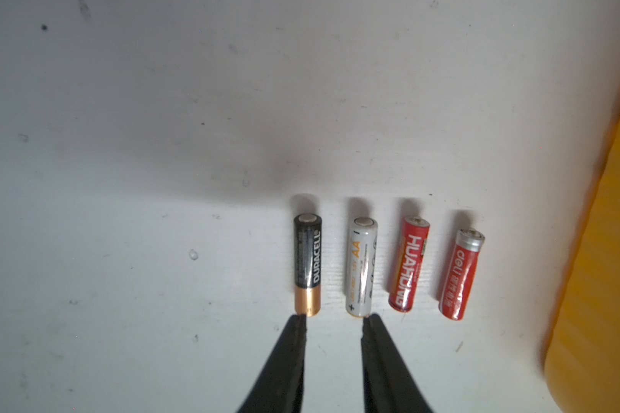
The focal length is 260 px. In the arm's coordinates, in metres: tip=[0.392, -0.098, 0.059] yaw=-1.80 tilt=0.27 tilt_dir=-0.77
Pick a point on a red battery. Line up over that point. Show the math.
Red battery: pixel (415, 228)
Spot straight below the gripper: (324, 259)
Offset right in the picture ≈ 0.044 m
Offset up in the picture ≈ 0.019 m
Picture right, in the arm's axes = (cos(yaw), sin(yaw)) = (cos(-1.80), sin(-1.80)) = (-0.227, -0.974)
Picture up, in the arm's axes = (-sin(yaw), cos(yaw)) = (0.974, -0.227)
Move = offset right × picture right + offset up × picture up = 0.044 × (-0.227, -0.974) + 0.019 × (0.974, -0.227) = (0.009, -0.047) m
Goal = tip + move = (0.392, -0.098) + (0.009, -0.047) = (0.401, -0.145) m
Length of the move = √(0.009² + (-0.047)²) = 0.048 m
Lined up before moving (within 0.02 m)? 0.048 ≥ 0.02, so no
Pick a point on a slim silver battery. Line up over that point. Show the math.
Slim silver battery: pixel (364, 227)
Spot straight below the gripper: (324, 259)
Offset right in the picture ≈ 0.018 m
Offset up in the picture ≈ 0.022 m
Picture right, in the arm's axes = (cos(yaw), sin(yaw)) = (cos(-1.80), sin(-1.80)) = (-0.227, -0.974)
Picture up, in the arm's axes = (-sin(yaw), cos(yaw)) = (0.974, -0.227)
Move = offset right × picture right + offset up × picture up = 0.018 × (-0.227, -0.974) + 0.022 × (0.974, -0.227) = (0.017, -0.023) m
Goal = tip + move = (0.392, -0.098) + (0.017, -0.023) = (0.409, -0.121) m
Length of the move = √(0.017² + (-0.023)²) = 0.029 m
Lined up before moving (within 0.02 m)? 0.029 ≥ 0.02, so no
